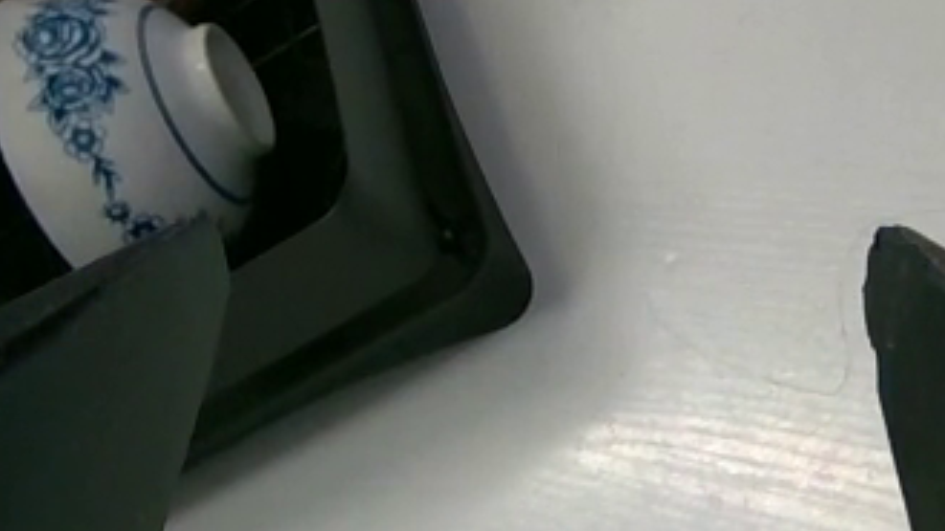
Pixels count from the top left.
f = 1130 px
The blue-flowered bowl at (x=110, y=119) should sit in the middle of the final image. Adding canvas is not allowed, only trimming: which side, right or left?

right

Should a centred tool travel towards or away from the left side of the frame to grab the blue-flowered bowl at (x=110, y=119)?

towards

